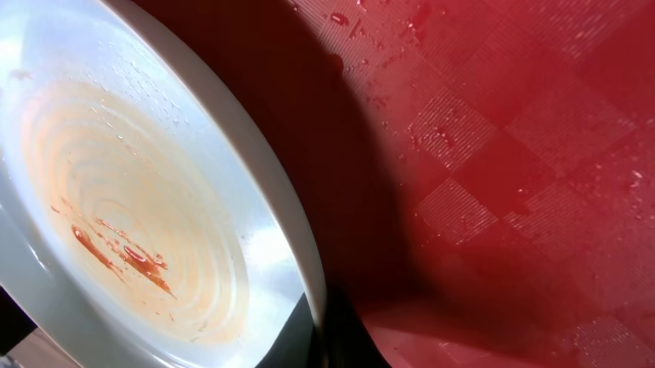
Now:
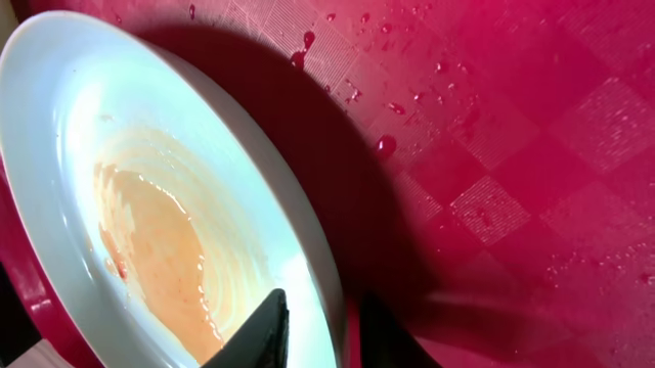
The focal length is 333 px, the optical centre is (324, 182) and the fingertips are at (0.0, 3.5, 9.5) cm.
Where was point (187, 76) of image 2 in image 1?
[119, 7]
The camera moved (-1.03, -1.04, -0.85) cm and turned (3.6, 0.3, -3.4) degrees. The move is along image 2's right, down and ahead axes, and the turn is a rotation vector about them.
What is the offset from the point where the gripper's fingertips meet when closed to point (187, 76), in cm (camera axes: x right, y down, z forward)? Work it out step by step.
In image 1: (119, 7)
Lens distortion: small
Without the rotation = (119, 7) rotated by (-3.6, -0.3, 3.4) degrees = (133, 21)
Shift in y = 21 - 76 = -55 px
Pixels from centre = 21 - 182 = -161 px
Depth = (focal length * move down - pixels from centre * move ahead) / shift = (333 * (-1.04) - (-161) * (-0.85)) / (-55) = (-346.32 - 136.85) / (-55) = -483.17 / (-55) = 8.8 cm
Right of the camera = (x - centre x) * depth / focal length = (187 - 324) * 8.8 / 333 = -3.6 cm
Down from the camera = (y - centre y) * depth / focal length = (76 - 182) * 8.8 / 333 = -2.8 cm
From the fingertips = (right, down, depth) - fingertips = (-3.6, -2.8, 8.8) - (0.0, 3.5, 9.5) = (-3.6, -6.3, -0.7) cm
Between the fingers? no
